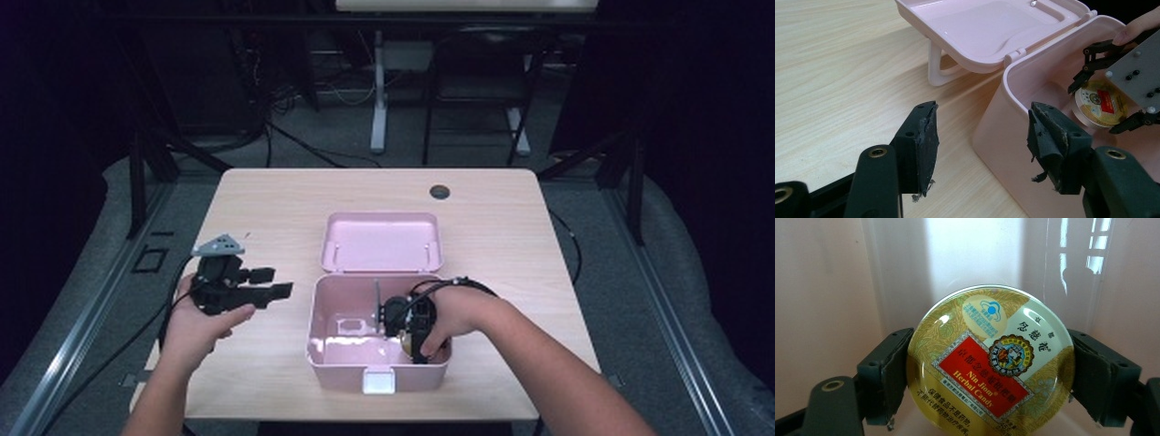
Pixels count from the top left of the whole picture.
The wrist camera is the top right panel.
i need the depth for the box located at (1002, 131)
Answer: Measured from the camera, the box located at (1002, 131) is 18.6 cm away.
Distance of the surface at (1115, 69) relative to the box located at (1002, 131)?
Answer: The distance of the box located at (1002, 131) from the surface at (1115, 69) is about 12.2 cm.
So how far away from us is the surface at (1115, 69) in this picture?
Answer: Seen from the camera, the surface at (1115, 69) lies at a depth of 18.9 cm.
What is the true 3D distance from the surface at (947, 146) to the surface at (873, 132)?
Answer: The surface at (873, 132) lies at a distance from the surface at (947, 146) of about 9.0 cm.
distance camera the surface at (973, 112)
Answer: The surface at (973, 112) sits 28.6 cm from the camera.
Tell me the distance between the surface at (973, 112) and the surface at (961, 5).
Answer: The straight-line distance between the surface at (973, 112) and the surface at (961, 5) is 14.6 cm.
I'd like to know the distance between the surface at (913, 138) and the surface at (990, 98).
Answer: The 3D distance between the surface at (913, 138) and the surface at (990, 98) comes to 24.2 cm.
